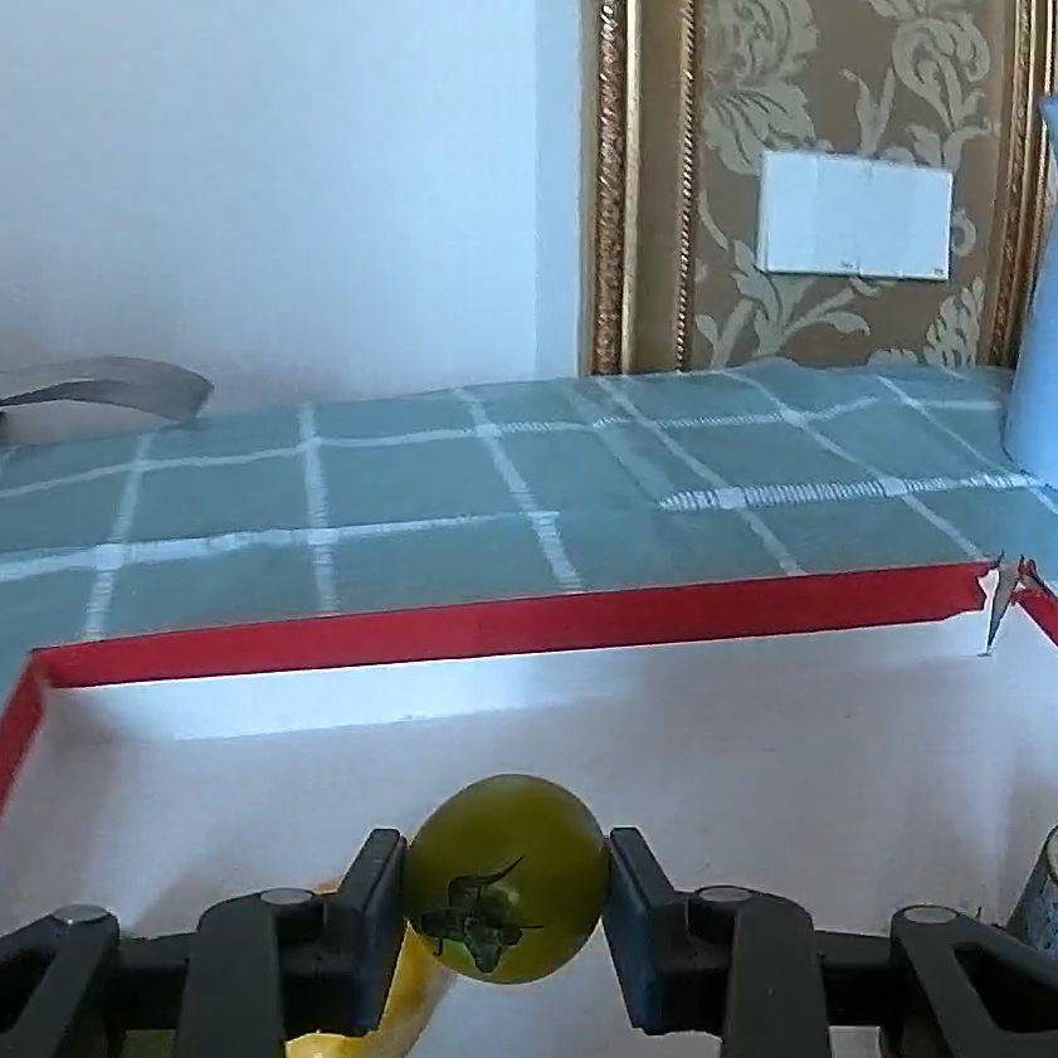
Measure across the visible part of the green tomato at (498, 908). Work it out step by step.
Actual span ~ 3.2 cm
Edge pixels: (482, 982), (529, 776)
Apparent span = sqrt((529 - 482)**2 + (982 - 776)**2) = 211 px
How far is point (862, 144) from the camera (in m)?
0.594
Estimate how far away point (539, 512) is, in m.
0.408
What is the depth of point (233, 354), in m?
0.657
